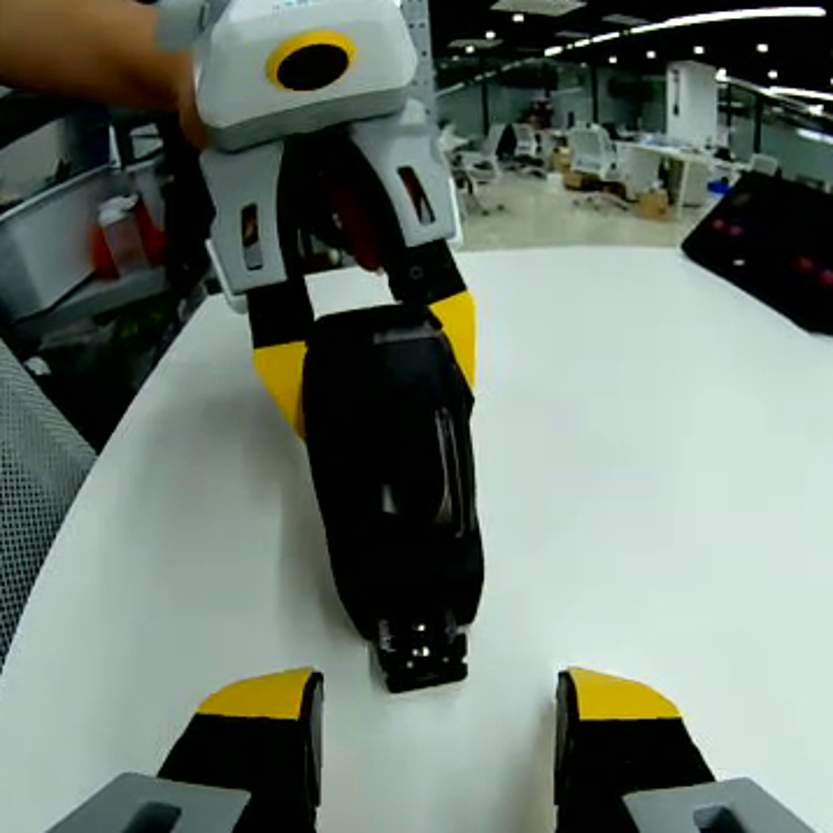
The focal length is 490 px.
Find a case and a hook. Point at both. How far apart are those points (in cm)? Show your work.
Case: at (392, 452), depth ≈ 13.0 cm
Hook: at (422, 652), depth ≈ 13.3 cm
Offset across the image ≈ 5.9 cm
Depth offset = 13.3 - 13.0 = 0.3 cm
Distance = √(offset across the image² + depth offset²) = √(5.9² + 0.3²) = 5.9 cm
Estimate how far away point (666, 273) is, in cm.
43.3
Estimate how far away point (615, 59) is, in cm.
439.8
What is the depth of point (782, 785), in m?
0.09
